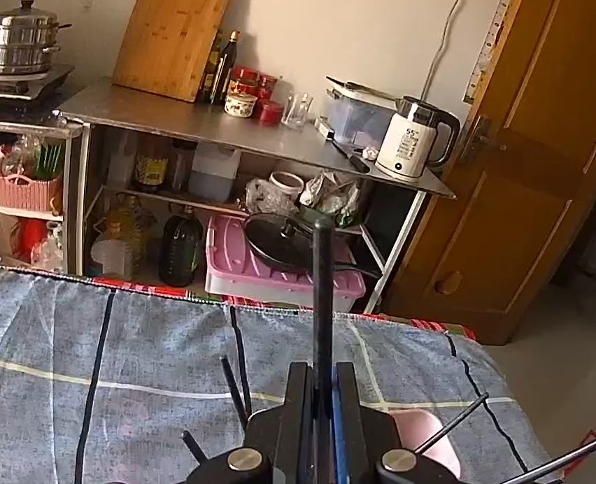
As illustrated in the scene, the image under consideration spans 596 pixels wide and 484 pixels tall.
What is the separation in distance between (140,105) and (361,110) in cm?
70.1

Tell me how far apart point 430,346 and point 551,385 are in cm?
168.8

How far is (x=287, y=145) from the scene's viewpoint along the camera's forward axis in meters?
1.248

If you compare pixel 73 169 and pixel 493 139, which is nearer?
pixel 73 169

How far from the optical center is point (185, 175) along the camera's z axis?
1480 mm

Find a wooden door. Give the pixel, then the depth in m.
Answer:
(531, 123), 1.325 m

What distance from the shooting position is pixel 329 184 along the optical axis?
1.561m

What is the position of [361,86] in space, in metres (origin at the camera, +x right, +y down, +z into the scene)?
(0.210, -0.534, 1.396)

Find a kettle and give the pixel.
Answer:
[414, 138]

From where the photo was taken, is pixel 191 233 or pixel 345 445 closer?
pixel 345 445

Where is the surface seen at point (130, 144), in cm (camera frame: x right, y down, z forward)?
(-56.8, -33.2, 135.5)

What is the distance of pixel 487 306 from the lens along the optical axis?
1781mm

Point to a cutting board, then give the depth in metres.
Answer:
[175,32], 1.278 metres

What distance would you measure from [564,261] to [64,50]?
337.1 centimetres

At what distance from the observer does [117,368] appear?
41.6 cm

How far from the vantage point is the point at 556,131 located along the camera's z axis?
135.9 centimetres

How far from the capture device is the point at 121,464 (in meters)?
0.321

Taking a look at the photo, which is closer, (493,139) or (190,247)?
(493,139)

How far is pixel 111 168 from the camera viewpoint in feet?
4.503

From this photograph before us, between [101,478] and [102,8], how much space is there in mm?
1472

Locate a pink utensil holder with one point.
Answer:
(444, 459)

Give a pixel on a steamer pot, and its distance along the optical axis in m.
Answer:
[19,40], 0.945 m

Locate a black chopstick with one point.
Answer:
[322,292]
